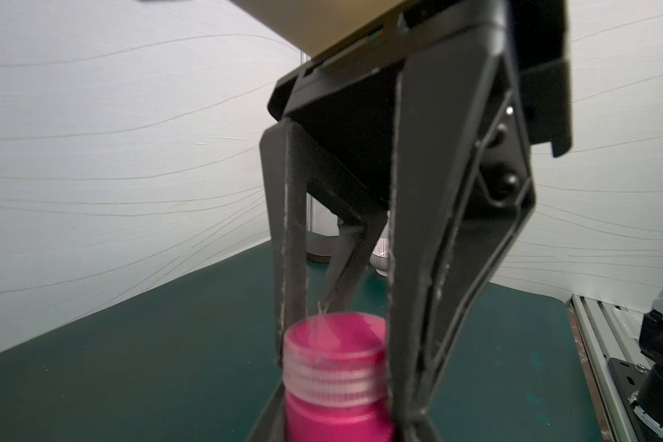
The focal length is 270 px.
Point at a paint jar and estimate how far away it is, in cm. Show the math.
Pixel: (336, 426)
Endpoints: (285, 401), (386, 399)
Size in pixels = √((386 − 285)² + (401 − 399)²) = 101 px
True size ≈ 2.7 cm
Depth = focal length × true size / size in pixels = 270 × 2.7 / 101 = 7.2 cm
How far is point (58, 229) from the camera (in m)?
0.405
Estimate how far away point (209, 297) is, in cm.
51.5
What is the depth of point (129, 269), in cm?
49.7
